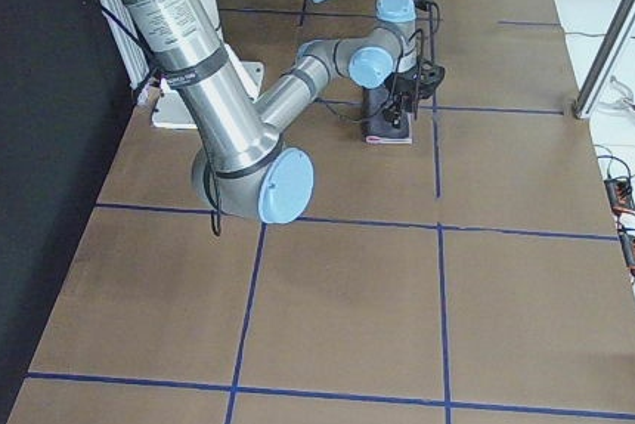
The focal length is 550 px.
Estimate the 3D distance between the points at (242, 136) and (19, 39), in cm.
61.8
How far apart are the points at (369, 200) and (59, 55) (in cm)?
77.2
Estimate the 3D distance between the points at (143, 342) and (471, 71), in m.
1.129
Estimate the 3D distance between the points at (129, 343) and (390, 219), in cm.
61.3
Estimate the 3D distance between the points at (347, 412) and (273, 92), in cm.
61.2
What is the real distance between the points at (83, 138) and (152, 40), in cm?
82.4
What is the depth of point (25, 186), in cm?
113.6
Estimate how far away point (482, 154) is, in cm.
136.5
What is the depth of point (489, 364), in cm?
105.2
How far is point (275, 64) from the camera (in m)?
1.556
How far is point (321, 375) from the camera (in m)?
1.035
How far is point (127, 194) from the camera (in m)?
1.285
